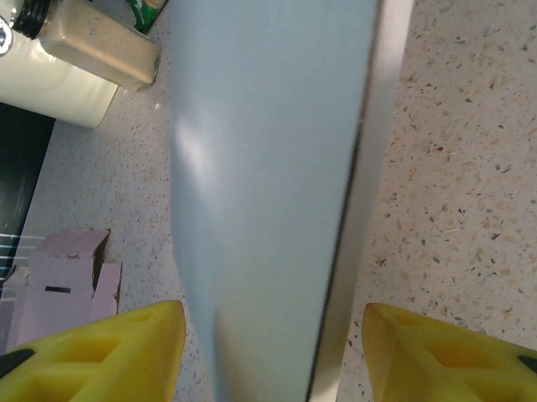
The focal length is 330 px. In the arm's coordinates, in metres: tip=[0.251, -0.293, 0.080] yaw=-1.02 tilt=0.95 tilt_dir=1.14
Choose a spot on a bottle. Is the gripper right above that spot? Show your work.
Bottle: at (101, 50)
Where the gripper would land: (368, 309)
Gap right in the image ≈ -0.187 m
Gap up in the image ≈ 0.198 m
Image right, in the arm's axes = (cos(yaw), sin(yaw)) = (cos(-1.02), sin(-1.02)) = (0.523, -0.852)
Image up, in the arm's axes = (-sin(yaw), cos(yaw)) = (0.852, 0.523)
Move = gap right · image right + gap up · image up = -0.187 · (0.523, -0.852) + 0.198 · (0.852, 0.523) = (0.071, 0.263) m
New position = tip + move = (0.251, -0.293) + (0.071, 0.263) = (0.322, -0.030) m
Length of the move = √(0.071² + 0.263²) = 0.272 m
Lined up (within 0.02 m)? 0.272 ≥ 0.02, so no
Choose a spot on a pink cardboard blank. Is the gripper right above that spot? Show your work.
Pink cardboard blank: at (63, 289)
Where the gripper would land: (368, 309)
Gap right in the image ≈ -0.302 m
Gap up in the image ≈ 0.008 m
Image right, in the arm's axes = (cos(yaw), sin(yaw)) = (cos(-1.02), sin(-1.02)) = (0.523, -0.852)
Image up, in the arm's axes = (-sin(yaw), cos(yaw)) = (0.852, 0.523)
Move = gap right · image right + gap up · image up = -0.302 · (0.523, -0.852) + 0.008 · (0.852, 0.523) = (-0.151, 0.261) m
New position = tip + move = (0.251, -0.293) + (-0.151, 0.261) = (0.100, -0.032) m
Length of the move = √((-0.151)² + 0.261²) = 0.302 m
Lined up (within 0.02 m)? 0.302 ≥ 0.02, so no
